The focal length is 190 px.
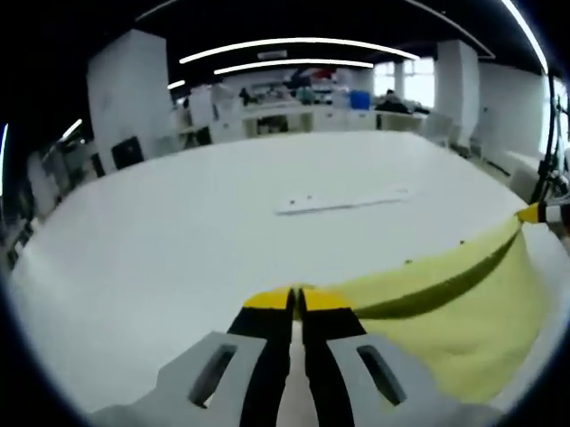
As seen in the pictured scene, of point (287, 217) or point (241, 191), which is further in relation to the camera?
point (241, 191)

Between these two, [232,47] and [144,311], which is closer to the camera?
[144,311]

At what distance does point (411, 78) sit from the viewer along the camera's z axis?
11.335ft

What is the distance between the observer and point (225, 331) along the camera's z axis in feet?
0.505

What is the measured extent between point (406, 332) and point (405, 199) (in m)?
0.260

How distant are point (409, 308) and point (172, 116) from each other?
248.3 cm

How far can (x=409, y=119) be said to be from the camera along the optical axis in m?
2.118

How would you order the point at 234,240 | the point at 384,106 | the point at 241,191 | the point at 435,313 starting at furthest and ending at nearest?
the point at 384,106, the point at 241,191, the point at 234,240, the point at 435,313

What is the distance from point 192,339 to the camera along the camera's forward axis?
144 millimetres

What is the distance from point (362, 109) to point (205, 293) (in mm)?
2546

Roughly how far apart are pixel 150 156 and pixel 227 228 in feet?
8.080

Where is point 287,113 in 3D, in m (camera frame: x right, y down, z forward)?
(0.022, -1.138, 1.979)

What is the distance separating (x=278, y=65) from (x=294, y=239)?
6241mm

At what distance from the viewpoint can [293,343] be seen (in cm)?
14.1

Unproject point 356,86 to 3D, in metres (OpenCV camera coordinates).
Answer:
(2.136, -3.867, 4.614)

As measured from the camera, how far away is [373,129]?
6.628 feet

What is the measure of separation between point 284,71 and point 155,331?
634.7 centimetres

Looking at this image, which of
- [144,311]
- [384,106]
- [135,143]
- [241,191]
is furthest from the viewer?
[384,106]

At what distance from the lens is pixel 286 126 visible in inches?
171.73

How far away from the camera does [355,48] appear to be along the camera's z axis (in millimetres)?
3958

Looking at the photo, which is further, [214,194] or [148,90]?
[148,90]

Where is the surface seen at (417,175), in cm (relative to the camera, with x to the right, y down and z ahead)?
(33.0, -9.3, 38.9)

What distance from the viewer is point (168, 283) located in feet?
0.668
